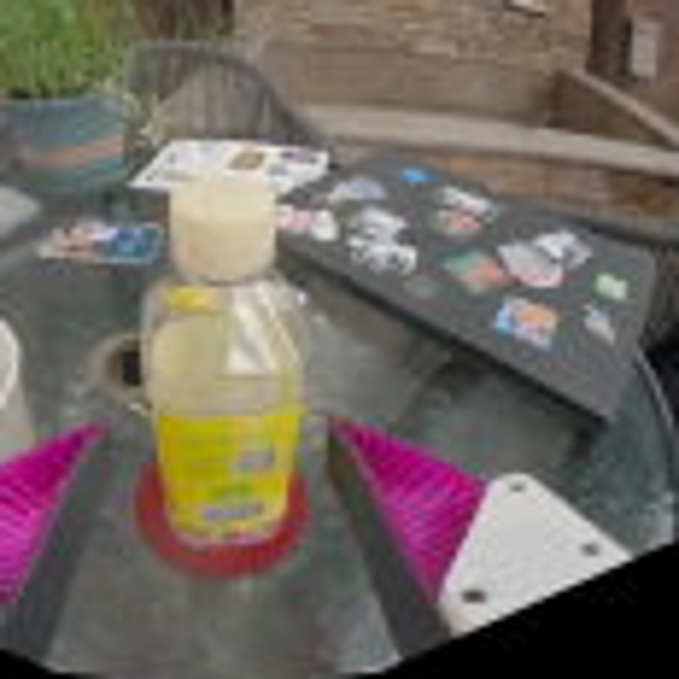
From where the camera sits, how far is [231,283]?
0.463 feet

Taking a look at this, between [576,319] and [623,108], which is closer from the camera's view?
[576,319]

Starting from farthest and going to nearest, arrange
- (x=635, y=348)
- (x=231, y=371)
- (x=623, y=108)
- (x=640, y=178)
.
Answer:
(x=623, y=108)
(x=640, y=178)
(x=635, y=348)
(x=231, y=371)

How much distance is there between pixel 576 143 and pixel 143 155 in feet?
6.03

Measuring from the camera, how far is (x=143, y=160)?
566mm

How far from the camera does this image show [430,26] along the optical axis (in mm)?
2899

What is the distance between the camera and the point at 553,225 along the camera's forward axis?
0.50m

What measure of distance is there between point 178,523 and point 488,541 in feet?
0.57

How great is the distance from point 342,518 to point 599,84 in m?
3.52

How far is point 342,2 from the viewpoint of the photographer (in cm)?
274.4

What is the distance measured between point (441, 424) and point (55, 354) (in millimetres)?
260

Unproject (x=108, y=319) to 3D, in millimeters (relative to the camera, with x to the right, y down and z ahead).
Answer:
(-167, -11, 348)

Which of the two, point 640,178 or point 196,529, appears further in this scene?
point 640,178

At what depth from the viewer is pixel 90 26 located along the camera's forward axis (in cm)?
39.9

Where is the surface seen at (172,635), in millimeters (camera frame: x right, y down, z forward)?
(-64, 141, 197)

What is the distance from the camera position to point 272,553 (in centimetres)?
23.9

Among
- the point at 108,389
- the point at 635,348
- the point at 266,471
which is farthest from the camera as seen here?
the point at 635,348

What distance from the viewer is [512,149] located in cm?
166.6

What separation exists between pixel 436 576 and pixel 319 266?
0.33 meters

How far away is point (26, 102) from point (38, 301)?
0.718ft

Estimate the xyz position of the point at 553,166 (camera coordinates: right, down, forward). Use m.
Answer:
(0.826, -0.579, 1.712)

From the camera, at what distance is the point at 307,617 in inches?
8.54

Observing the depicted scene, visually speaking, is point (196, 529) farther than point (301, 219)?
No
